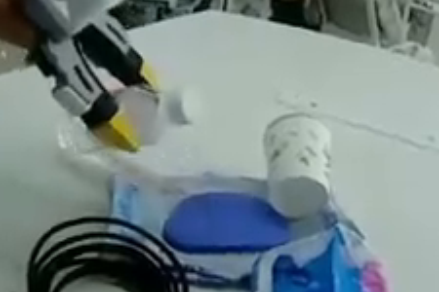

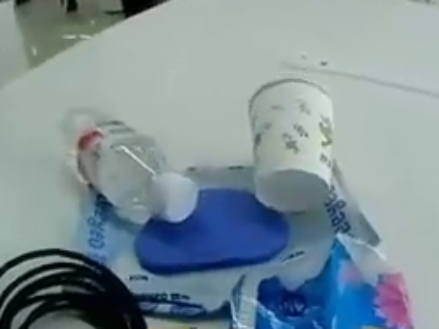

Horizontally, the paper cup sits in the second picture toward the right.
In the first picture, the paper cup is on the right.
